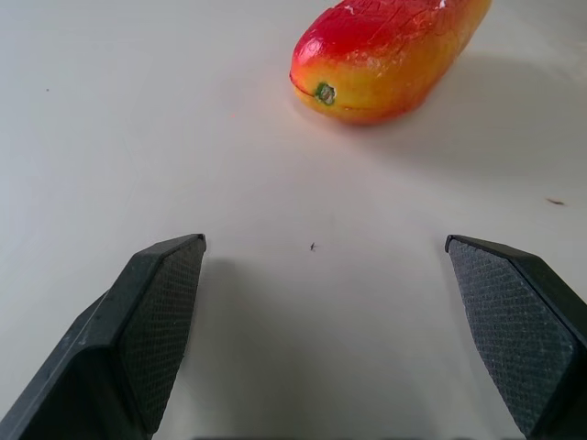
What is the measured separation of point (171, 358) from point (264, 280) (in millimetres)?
35

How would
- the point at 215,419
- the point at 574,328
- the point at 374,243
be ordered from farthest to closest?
the point at 374,243 → the point at 215,419 → the point at 574,328

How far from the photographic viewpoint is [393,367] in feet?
0.295

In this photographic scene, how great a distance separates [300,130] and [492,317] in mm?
96

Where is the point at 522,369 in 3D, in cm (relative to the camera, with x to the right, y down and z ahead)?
(4.4, 2.8, 6.8)

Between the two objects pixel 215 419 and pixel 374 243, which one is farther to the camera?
pixel 374 243

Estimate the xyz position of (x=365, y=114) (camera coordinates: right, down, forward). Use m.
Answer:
(0.026, -0.039, 0.132)

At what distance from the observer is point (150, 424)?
6.7cm

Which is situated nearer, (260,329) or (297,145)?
(260,329)

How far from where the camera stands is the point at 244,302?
9.9 cm

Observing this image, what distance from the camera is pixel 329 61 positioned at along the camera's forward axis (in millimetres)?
124

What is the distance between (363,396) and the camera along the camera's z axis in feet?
0.282

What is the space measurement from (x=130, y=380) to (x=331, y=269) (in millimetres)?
62

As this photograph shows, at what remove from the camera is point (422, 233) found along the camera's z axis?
11.1 centimetres

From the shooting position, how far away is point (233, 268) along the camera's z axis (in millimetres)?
105

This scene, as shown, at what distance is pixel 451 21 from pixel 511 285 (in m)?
0.107

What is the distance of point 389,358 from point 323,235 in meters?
0.041

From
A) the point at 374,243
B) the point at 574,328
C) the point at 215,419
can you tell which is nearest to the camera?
the point at 574,328

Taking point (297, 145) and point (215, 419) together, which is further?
point (297, 145)

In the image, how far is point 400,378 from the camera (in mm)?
88

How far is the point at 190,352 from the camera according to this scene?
0.090m

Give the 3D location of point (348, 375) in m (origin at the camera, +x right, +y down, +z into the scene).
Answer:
(0.014, 0.038, 0.089)

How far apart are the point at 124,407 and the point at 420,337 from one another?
0.070m
